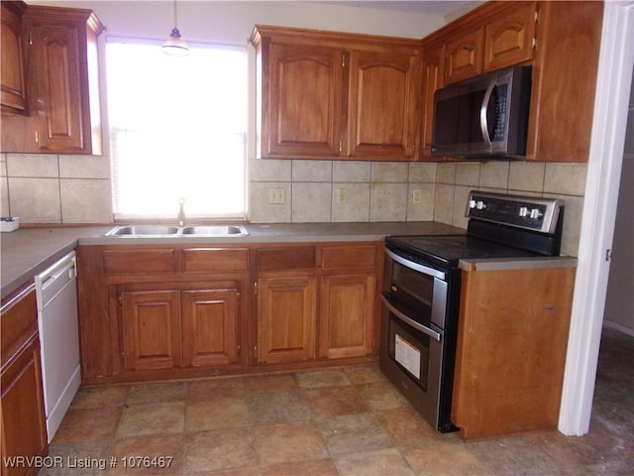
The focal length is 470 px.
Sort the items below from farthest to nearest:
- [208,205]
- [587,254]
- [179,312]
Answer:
[208,205] > [179,312] > [587,254]

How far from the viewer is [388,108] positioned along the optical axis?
9.73 feet

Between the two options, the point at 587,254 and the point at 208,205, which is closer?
the point at 587,254

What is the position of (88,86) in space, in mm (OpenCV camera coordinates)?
(-1278, -846, 2621)

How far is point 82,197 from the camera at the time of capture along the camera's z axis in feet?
9.64

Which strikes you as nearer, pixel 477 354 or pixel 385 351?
pixel 477 354

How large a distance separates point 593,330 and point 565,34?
4.38 feet

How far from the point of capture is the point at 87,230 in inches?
109

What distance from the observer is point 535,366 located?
2.22m

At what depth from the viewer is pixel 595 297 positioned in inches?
84.5

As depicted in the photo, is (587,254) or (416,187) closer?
(587,254)

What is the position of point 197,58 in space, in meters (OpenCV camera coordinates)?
(-0.76, -1.15, 2.99)

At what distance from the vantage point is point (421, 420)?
7.72 ft

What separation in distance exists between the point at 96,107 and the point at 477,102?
2.16 metres

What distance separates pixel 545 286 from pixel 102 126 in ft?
8.75

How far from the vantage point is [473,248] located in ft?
7.78

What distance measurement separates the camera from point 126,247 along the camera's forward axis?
8.24ft

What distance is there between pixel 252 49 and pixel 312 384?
2.12 meters

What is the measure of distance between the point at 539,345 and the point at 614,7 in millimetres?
1501

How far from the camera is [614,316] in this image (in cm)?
380

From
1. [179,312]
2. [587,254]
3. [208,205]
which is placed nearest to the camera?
[587,254]

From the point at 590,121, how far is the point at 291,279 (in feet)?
5.53

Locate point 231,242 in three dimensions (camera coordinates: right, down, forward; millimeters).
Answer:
(-478, 25, 2613)
